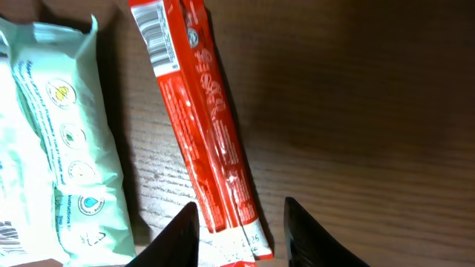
Question: Taking x to grow rightward, would the offset dx = x_object - x_centre for the barcode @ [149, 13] be positive or negative?
[1] positive [2] negative
Answer: 2

Question: To tow the barcode closer to the centre of the photo, which side of it should the rope be tied to, left or right?
[1] right [2] left
Answer: 1

